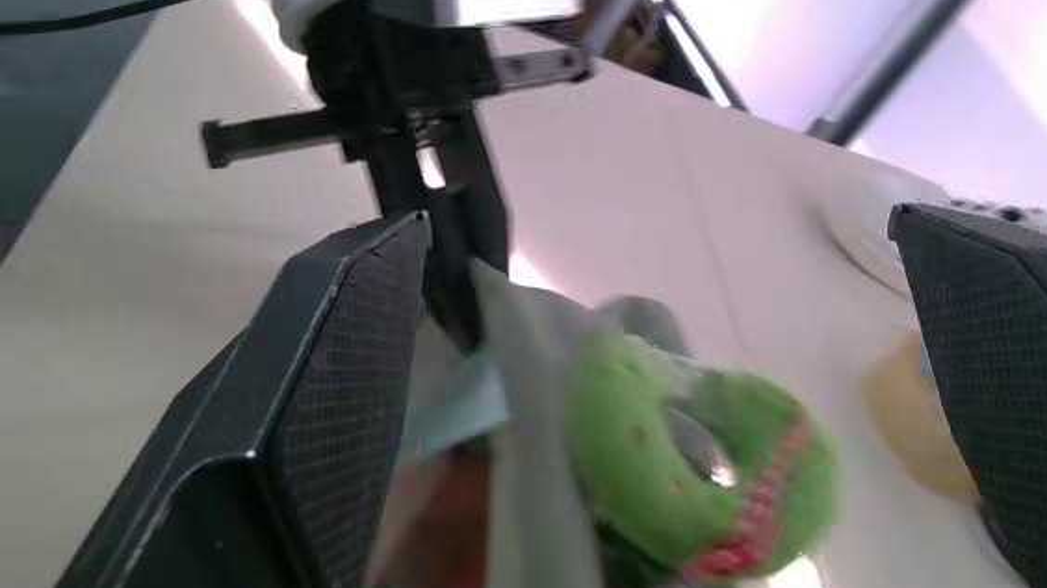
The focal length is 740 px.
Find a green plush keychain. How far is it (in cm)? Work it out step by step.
Pixel: (708, 472)
Edge pixels: (615, 336), (773, 572)
Size in the image = sqrt((773 - 615)^2 + (572 - 336)^2) = 284 px
True size: about 5.9 cm
Depth = focal length * true size / size in the image = 740 * 5.9 / 284 = 15.4 cm
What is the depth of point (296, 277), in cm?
7.4
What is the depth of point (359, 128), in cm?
20.7
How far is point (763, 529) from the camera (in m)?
0.152
